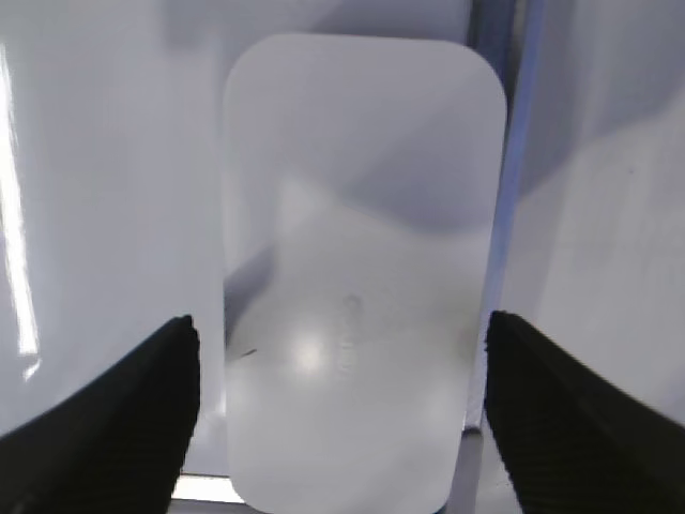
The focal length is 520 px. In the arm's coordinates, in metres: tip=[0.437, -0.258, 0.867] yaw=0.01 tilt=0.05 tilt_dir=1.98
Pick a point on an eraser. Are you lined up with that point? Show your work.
Eraser: pixel (359, 268)
Where the gripper would land: (339, 329)
Gap right in the picture ≈ 0.005 m
Gap up in the picture ≈ 0.016 m
Picture right, in the arm's axes = (cos(yaw), sin(yaw)) = (cos(0.01), sin(0.01)) = (1.000, 0.010)
Picture up, in the arm's axes = (-sin(yaw), cos(yaw)) = (-0.010, 1.000)
Move = gap right × picture right + gap up × picture up = 0.005 × (1.000, 0.010) + 0.016 × (-0.010, 1.000) = (0.005, 0.016) m
New position = tip + move = (0.437, -0.258) + (0.005, 0.016) = (0.442, -0.242) m
Distance to move = √(0.005² + 0.016²) = 0.017 m
Lined up (within 0.02 m)? 0.017 < 0.02, so yes
